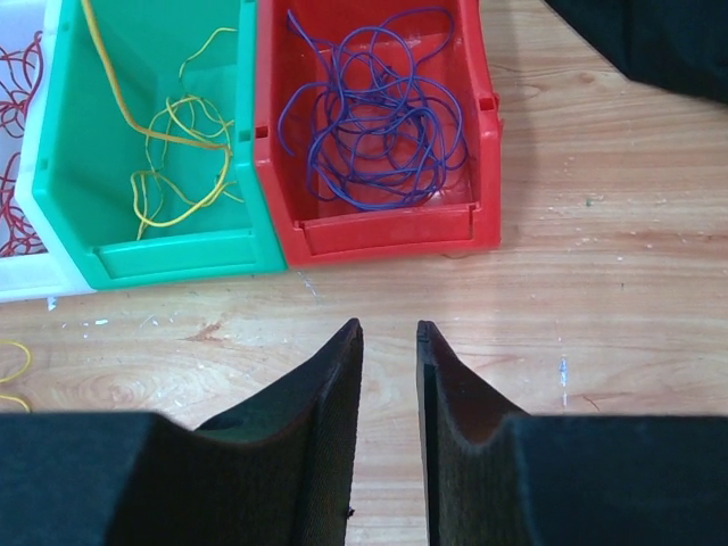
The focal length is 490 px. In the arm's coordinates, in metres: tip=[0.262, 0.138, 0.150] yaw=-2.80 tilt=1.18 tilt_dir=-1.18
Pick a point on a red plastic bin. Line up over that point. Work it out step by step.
Red plastic bin: at (329, 233)
Where the gripper would land: (432, 378)
Error right in the image ≈ -0.051 m
Error up in the image ≈ 0.073 m
Image right, in the arm's axes = (cos(yaw), sin(yaw)) = (cos(-2.80), sin(-2.80)) = (-0.942, -0.335)
Image up, in the arm's axes = (-sin(yaw), cos(yaw)) = (0.335, -0.942)
Move = error right * image right + error up * image up = -0.051 * (-0.942, -0.335) + 0.073 * (0.335, -0.942) = (0.072, -0.052) m
Target = tip + move = (0.262, 0.138) + (0.072, -0.052) = (0.334, 0.086) m
Distance to move = sqrt(0.072^2 + (-0.052)^2) = 0.089 m
Already lined up (within 0.02 m)? 0.089 >= 0.02, so no
